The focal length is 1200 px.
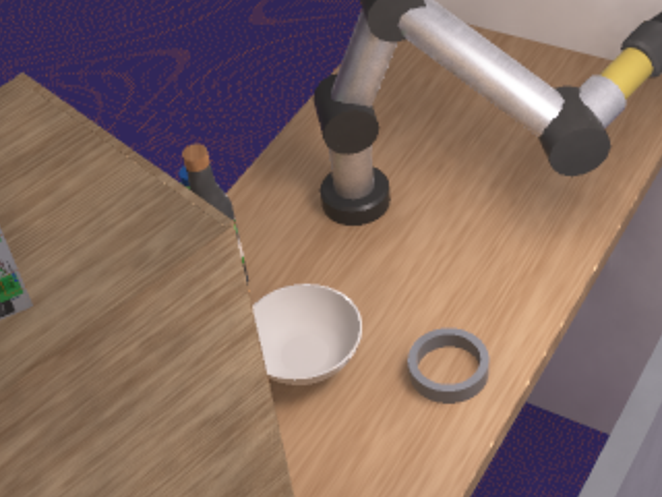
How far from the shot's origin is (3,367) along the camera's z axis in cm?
82.0

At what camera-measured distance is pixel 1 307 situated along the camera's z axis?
0.843 meters

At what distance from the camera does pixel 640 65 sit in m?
1.427

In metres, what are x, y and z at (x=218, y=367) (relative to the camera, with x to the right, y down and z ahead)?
(-0.091, 0.096, 0.968)

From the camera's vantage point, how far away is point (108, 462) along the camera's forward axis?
925 millimetres

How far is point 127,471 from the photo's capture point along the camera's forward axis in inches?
37.32

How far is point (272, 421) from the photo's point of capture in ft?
3.498

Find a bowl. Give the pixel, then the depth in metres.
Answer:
(307, 332), 1.506 metres

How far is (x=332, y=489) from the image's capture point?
4.424 ft

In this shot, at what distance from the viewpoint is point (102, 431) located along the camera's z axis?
2.958 ft
